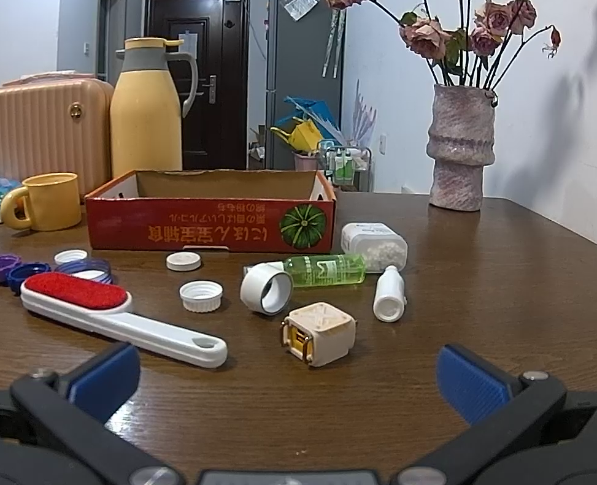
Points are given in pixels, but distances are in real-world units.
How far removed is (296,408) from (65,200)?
1.785ft

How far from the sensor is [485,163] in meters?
0.820

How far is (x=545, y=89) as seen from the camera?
83.8cm

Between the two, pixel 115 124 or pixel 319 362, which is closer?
pixel 319 362

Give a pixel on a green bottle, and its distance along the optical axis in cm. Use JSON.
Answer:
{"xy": [325, 268], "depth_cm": 48.6}

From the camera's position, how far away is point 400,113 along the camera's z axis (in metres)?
1.926

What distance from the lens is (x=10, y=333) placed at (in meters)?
0.360

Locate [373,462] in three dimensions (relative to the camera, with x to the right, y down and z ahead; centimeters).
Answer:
(4.5, 13.2, 25.1)

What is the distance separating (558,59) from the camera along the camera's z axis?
779 millimetres

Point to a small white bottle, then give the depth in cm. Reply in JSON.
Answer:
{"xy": [388, 293], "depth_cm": 42.3}

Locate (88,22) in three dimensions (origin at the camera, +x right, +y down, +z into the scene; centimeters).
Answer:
(-167.4, -175.9, 307.5)

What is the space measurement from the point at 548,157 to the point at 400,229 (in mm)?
415

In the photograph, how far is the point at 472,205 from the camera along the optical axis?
0.856 metres

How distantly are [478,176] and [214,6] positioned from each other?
15.277 feet

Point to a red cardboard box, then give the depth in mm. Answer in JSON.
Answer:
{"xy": [213, 219], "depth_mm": 573}

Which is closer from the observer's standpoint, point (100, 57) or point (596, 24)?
point (596, 24)

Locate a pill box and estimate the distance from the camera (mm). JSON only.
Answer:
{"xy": [374, 246], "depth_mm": 533}

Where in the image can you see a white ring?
(268, 291)

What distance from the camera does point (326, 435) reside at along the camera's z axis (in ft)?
0.903

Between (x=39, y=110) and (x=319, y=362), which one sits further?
(x=39, y=110)

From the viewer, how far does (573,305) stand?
45.9cm

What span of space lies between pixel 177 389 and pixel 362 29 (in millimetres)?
2740

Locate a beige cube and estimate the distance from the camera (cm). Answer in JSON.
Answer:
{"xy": [319, 334], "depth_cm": 34.2}
